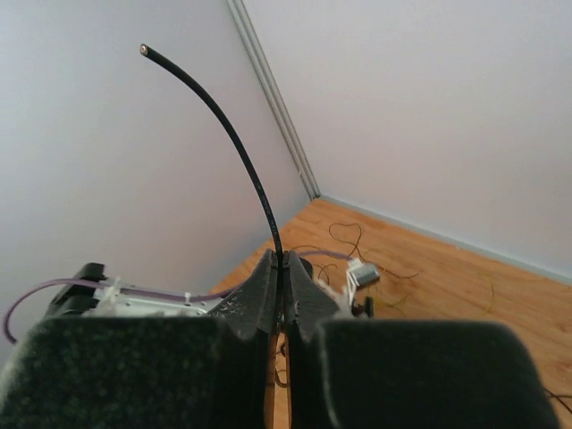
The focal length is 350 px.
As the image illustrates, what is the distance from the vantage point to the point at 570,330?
557 millimetres

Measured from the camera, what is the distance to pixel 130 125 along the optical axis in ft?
2.55

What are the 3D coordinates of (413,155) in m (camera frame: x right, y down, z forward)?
(0.275, -0.119, 0.734)

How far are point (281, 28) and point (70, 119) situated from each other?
498 millimetres

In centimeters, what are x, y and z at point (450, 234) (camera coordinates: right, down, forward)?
(38.7, 5.2, 80.4)

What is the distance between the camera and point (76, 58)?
0.69 m

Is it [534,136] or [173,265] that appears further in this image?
[173,265]

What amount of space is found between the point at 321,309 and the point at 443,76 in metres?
0.60

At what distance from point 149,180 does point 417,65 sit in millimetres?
628

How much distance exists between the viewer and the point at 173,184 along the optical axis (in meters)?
0.87

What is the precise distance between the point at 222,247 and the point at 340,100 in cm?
51.7

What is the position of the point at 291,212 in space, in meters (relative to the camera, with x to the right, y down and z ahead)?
(0.027, 0.000, 1.142)

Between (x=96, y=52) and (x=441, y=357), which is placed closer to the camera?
(x=441, y=357)

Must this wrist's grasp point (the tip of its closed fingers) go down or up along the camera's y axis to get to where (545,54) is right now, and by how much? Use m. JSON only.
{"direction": "up", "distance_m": 0.225}

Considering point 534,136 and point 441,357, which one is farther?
point 534,136

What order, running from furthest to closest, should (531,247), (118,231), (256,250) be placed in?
(256,250) → (118,231) → (531,247)

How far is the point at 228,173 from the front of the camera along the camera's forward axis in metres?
0.96

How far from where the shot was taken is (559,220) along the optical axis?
0.58 meters

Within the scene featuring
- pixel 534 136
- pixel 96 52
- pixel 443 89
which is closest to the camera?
pixel 534 136

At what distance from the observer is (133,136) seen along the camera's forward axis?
0.79m

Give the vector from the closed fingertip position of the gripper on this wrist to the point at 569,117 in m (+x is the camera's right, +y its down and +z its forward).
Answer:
(0.400, -0.150, 0.324)

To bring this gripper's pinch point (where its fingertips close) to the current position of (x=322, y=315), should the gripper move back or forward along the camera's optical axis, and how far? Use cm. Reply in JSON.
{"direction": "back", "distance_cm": 6.8}

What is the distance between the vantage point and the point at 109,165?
771 mm

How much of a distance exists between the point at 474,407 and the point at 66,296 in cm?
55.0

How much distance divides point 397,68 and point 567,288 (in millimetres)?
495

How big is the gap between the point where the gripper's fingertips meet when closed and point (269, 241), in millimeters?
915

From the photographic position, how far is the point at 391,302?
72.6 cm
